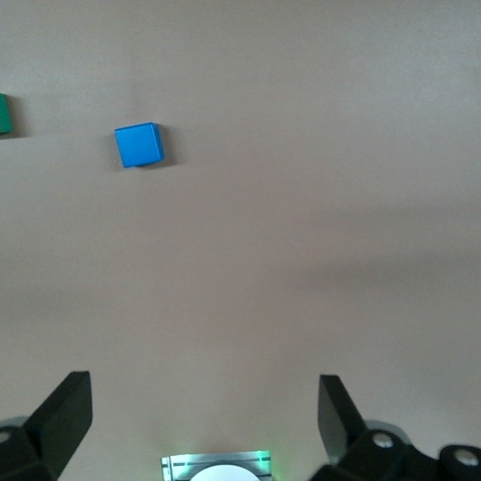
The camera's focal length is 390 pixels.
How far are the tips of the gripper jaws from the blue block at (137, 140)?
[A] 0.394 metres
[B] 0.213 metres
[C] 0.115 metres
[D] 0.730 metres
A

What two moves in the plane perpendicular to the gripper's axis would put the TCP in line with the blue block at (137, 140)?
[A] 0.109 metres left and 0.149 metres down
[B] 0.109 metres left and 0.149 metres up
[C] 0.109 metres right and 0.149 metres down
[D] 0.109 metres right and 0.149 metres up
B

